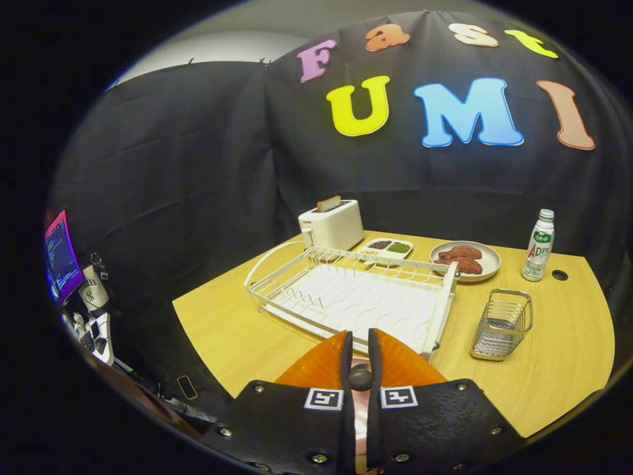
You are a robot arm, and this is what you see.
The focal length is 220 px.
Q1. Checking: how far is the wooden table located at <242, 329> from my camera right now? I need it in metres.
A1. 0.437 metres.

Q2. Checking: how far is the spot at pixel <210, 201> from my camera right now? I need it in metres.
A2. 0.947 metres.

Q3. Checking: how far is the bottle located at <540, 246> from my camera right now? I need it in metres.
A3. 0.281 metres.

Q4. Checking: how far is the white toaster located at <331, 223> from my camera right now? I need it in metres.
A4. 0.664 metres.

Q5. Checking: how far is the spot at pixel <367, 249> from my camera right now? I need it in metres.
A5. 0.700 metres.

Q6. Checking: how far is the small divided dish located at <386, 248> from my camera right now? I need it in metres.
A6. 0.672 metres.

